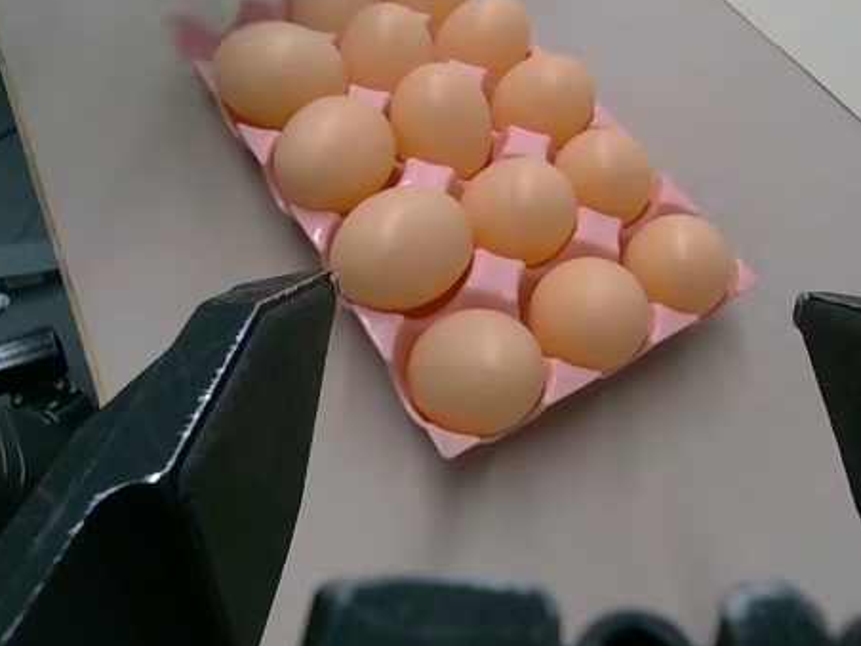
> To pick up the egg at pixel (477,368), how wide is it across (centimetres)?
Roughly 4.1 cm.
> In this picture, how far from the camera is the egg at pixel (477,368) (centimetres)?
Roughly 22.1 cm.
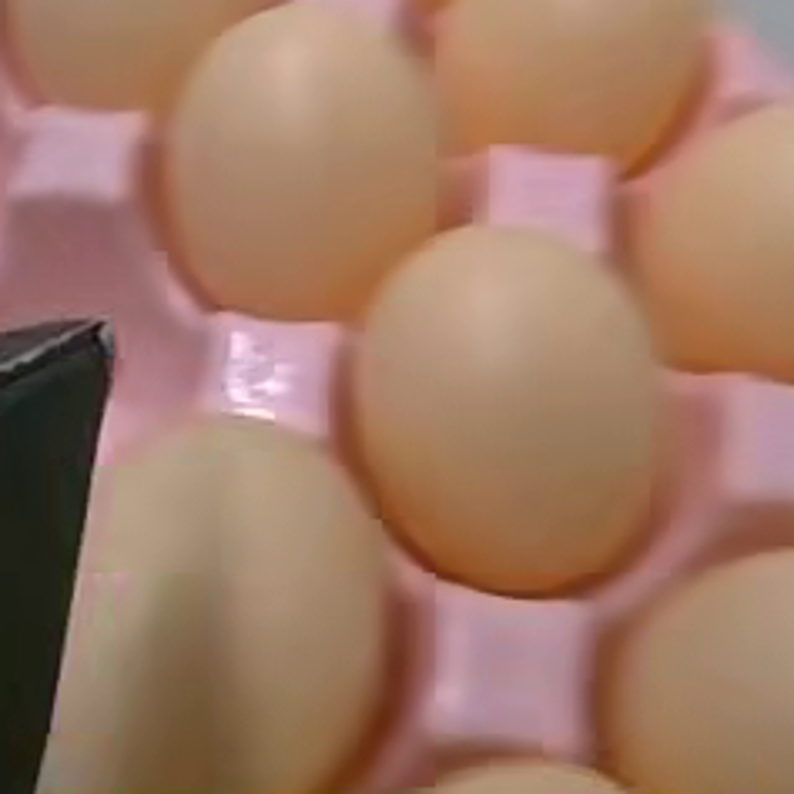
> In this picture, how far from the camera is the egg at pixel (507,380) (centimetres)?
Roughly 15.4 cm.
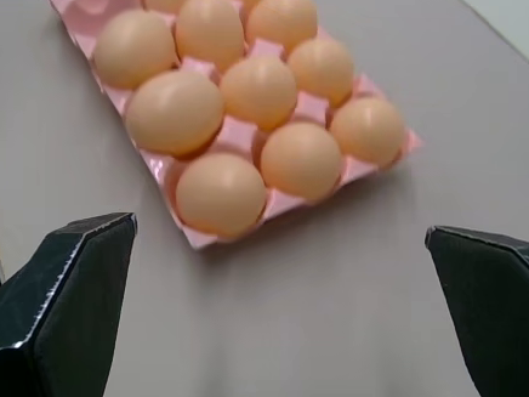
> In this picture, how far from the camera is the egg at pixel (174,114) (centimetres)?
Roughly 22.3 cm.
